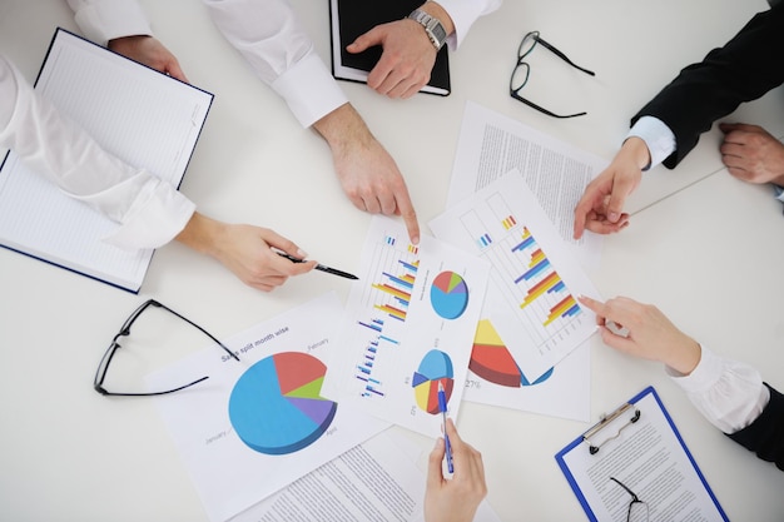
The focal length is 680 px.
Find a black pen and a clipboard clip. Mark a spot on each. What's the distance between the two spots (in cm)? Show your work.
Black pen: pixel (319, 267), depth ~ 96.3 cm
Clipboard clip: pixel (606, 422), depth ~ 106.7 cm
Difference in the image plane ~ 50.1 cm
Depth difference = 106.7 - 96.3 = 10.4 cm
Distance = sqrt(difference in the image plane**2 + depth difference**2) = sqrt(50.1**2 + 10.4**2) = 51.2 cm
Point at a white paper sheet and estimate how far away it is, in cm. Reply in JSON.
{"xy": [532, 164], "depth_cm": 115.7}
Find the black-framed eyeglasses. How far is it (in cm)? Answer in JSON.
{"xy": [125, 333], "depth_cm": 90.3}
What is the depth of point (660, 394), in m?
1.12
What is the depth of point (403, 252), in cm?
104.2
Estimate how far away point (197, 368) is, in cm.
91.8
